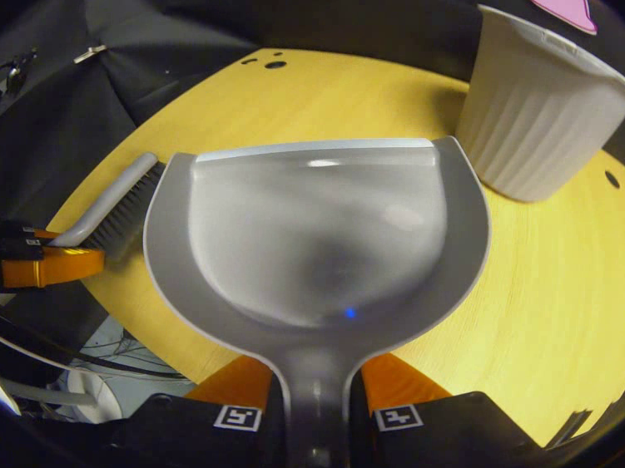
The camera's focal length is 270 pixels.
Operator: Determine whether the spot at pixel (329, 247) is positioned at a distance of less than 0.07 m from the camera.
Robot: No
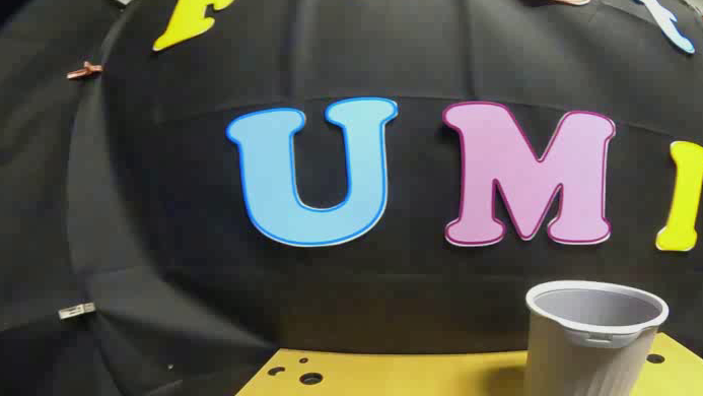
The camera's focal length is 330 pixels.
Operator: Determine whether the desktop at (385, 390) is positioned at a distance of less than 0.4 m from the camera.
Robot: No
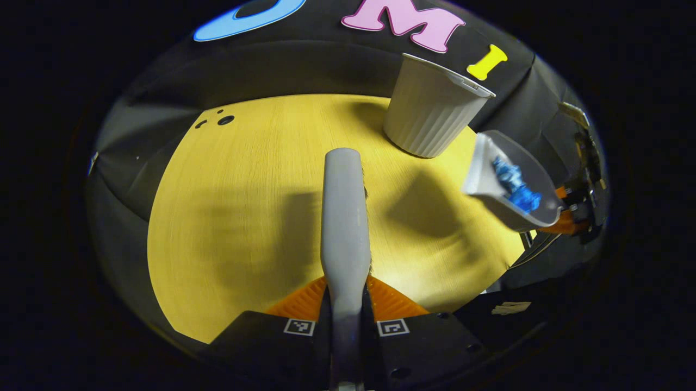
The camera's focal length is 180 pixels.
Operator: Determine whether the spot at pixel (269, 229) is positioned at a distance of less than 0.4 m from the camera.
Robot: Yes
